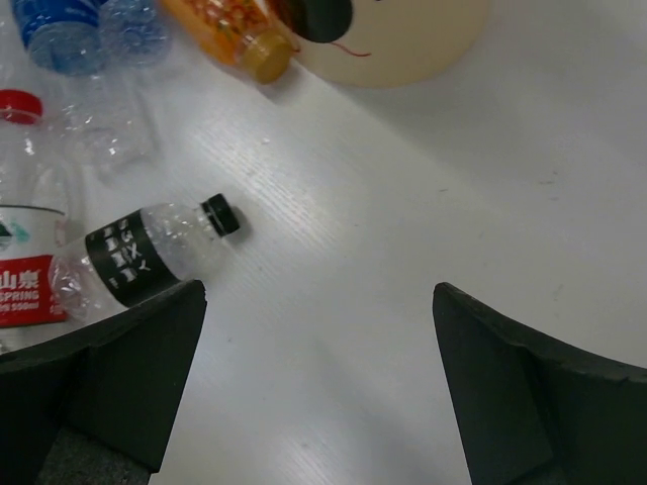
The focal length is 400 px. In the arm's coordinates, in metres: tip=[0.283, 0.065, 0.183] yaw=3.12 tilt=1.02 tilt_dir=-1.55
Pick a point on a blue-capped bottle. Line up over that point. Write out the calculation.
Blue-capped bottle: pixel (59, 29)
Where the gripper would land: (340, 295)
Offset right in the picture ~ -0.219 m
Offset up in the picture ~ 0.206 m
Picture right, in the arm's axes = (cos(yaw), sin(yaw)) = (cos(3.12), sin(3.12)) = (-1.000, 0.022)
Picture up, in the arm's axes = (-sin(yaw), cos(yaw)) = (-0.022, -1.000)
Move = offset right * picture right + offset up * picture up = -0.219 * (-1.000, 0.022) + 0.206 * (-0.022, -1.000) = (0.214, -0.211) m
New position = tip + move = (0.283, 0.065) + (0.214, -0.211) = (0.497, -0.146) m
Distance to move = sqrt(0.214**2 + (-0.211)**2) = 0.301 m
Already lined up (within 0.02 m)? 0.301 >= 0.02, so no
